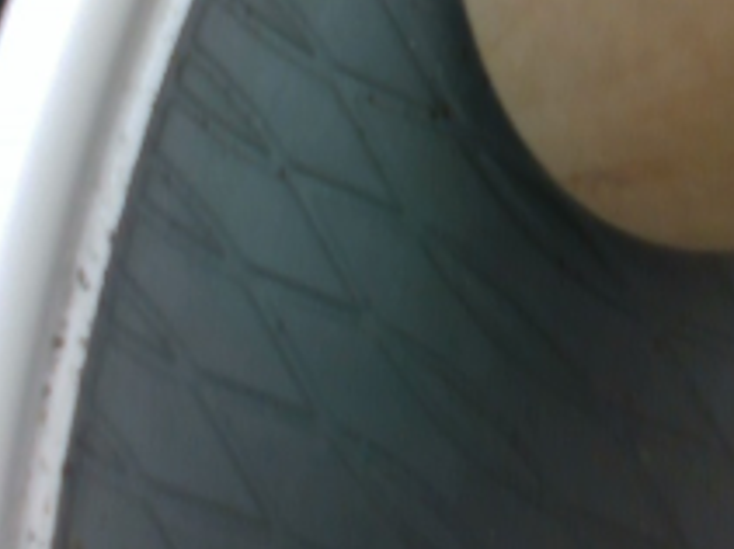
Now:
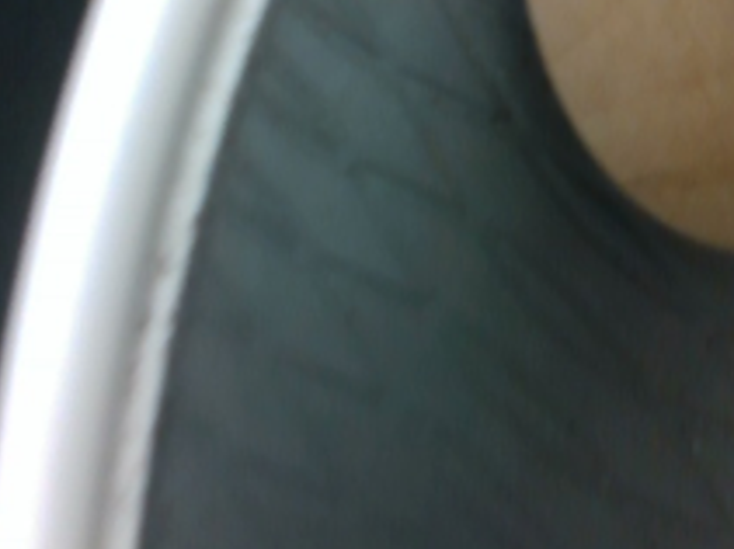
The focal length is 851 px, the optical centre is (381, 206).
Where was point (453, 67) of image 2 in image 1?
[391, 64]
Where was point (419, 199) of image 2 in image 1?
[356, 202]
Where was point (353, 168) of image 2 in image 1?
[286, 170]
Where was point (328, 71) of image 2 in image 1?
[260, 69]
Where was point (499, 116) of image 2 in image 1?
[438, 114]
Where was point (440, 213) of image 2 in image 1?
[378, 216]
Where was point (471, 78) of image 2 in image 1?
[409, 75]
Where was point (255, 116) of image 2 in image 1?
[182, 118]
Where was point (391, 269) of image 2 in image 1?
[327, 275]
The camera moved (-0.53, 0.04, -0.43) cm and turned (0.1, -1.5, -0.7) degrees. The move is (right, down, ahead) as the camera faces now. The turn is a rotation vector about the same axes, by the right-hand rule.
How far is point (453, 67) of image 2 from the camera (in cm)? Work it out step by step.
In image 1: (391, 64)
Lens distortion: small, but non-square pixels can throw off triangulation
Depth ≈ 11.2 cm
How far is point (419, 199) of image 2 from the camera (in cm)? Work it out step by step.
In image 1: (356, 202)
Lens distortion: small
With the camera's turn undone = (356, 202) rotated by (-0.1, 1.5, 0.7) degrees = (378, 203)
Shift in x = 378 − 419 = -41 px
Pixels from centre = 378 − 381 = -3 px
Depth = (focal length × move right − pixels from centre × move ahead) ÷ shift = (851 × (-0.53) − (-3) × (-0.43)) ÷ (-41) = (-451.03 − 1.29) ÷ (-41) = -452.32 ÷ (-41) = 11.0 cm
